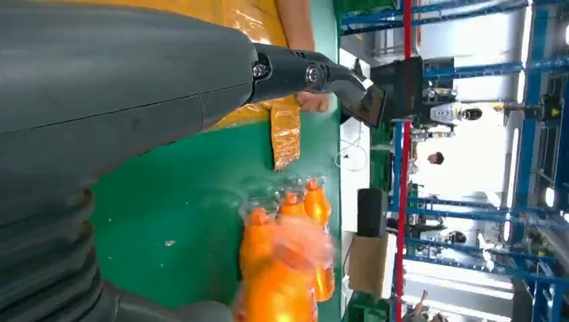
what depth is pixel x=317, y=101 at
(in inches)
23.4
Say whether pixel x=296, y=24 is located less than 10 inches from the camera that shot this.
no
Pixel x=282, y=193 is further than pixel x=238, y=267 by how much? (in inches)
3.7
Measure how far pixel x=241, y=24 and pixel x=238, y=267 are from each other. (in inches)
14.8
What's the distance from my viewpoint to pixel x=241, y=24? (in inches)
17.1
Give the 3D distance separating pixel x=282, y=193 and pixel x=317, y=101. (in inches)
8.0
